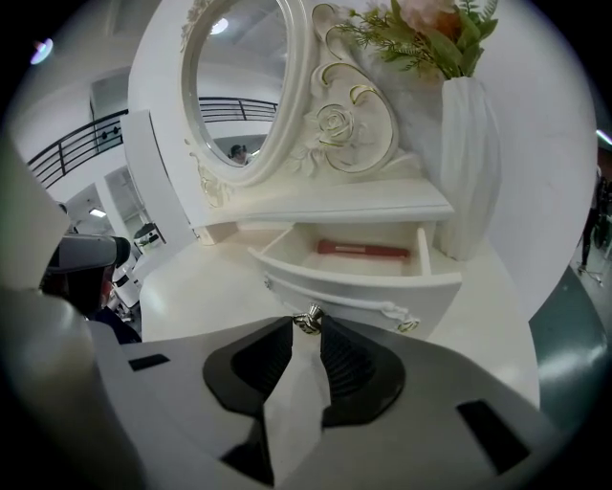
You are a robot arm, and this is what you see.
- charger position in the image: not found
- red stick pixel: <364, 250>
